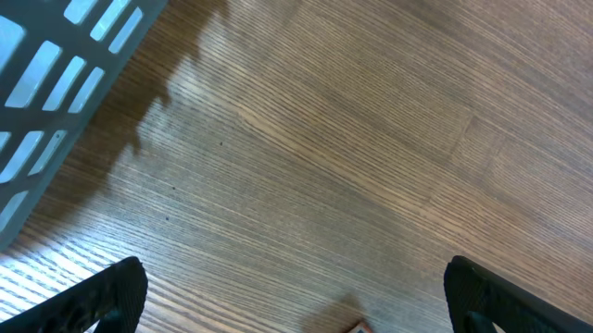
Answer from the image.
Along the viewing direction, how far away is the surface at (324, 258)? The estimated depth of the surface at (324, 258) from the camera is 23.2 cm.
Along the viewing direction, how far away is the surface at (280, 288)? The estimated depth of the surface at (280, 288) from the camera is 22.8 cm.
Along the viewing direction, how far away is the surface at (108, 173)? The estimated depth of the surface at (108, 173) from the camera is 20.3 cm.
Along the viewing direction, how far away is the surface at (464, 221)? The estimated depth of the surface at (464, 221) from the camera is 25.1 cm.
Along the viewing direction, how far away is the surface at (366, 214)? The estimated depth of the surface at (366, 214) from the camera is 23.6 cm.
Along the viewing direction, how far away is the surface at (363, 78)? The estimated depth of the surface at (363, 78) from the camera is 23.0 cm.
